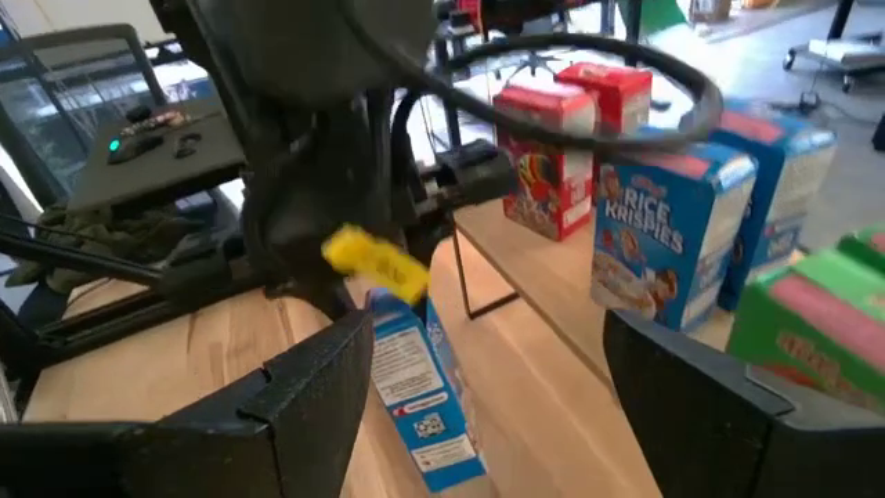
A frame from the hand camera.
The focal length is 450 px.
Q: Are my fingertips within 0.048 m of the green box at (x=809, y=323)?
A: no
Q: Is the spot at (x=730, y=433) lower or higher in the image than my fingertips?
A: lower
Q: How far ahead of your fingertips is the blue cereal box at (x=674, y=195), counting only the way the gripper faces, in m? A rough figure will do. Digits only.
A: 0.14
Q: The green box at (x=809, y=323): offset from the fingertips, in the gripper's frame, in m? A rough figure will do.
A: right by 0.11, down by 0.02, forward by 0.04
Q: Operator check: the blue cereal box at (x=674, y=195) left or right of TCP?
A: right
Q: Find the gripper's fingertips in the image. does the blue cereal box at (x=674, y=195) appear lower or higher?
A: higher
